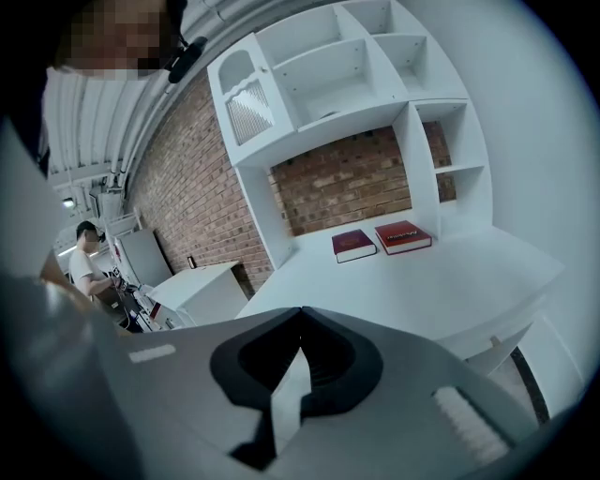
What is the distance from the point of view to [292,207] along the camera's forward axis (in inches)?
33.57

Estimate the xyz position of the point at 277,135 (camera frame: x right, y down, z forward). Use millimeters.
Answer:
(-86, -361, 436)

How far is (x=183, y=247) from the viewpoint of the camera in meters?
1.397

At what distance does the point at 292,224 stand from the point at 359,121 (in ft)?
2.141

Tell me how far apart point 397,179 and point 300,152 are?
522 mm

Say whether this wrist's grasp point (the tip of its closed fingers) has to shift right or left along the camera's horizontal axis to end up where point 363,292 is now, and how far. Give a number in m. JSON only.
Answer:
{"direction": "right", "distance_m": 0.176}

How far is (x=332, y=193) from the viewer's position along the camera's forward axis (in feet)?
2.488

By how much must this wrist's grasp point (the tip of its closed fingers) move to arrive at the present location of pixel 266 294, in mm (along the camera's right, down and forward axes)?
(-120, 158, 385)

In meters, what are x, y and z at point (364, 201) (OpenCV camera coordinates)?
(0.342, -0.198, 0.723)

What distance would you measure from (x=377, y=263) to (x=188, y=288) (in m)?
1.206

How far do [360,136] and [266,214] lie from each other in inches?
24.73

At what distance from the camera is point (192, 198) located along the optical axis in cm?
108.6

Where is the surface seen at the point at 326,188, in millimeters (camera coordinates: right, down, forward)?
(141, -270, 758)

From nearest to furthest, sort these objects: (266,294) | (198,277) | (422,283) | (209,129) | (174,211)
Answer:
1. (422,283)
2. (266,294)
3. (209,129)
4. (198,277)
5. (174,211)

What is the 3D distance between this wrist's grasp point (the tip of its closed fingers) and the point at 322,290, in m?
0.344

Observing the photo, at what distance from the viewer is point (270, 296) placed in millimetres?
475

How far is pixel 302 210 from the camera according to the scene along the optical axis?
84.2 cm

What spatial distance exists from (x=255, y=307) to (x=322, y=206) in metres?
0.617

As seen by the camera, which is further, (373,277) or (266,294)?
(266,294)

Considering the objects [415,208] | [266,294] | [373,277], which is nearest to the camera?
[373,277]

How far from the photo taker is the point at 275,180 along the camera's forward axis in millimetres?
822

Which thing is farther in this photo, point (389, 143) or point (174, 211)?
point (174, 211)

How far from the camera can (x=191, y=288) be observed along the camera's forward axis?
0.841 m

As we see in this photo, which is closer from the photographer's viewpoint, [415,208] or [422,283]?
[422,283]

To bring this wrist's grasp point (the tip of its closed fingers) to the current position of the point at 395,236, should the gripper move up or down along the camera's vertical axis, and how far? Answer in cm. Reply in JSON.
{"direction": "up", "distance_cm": 5.6}

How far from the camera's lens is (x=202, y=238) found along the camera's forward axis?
47.78 inches

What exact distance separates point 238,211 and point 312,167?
611 mm
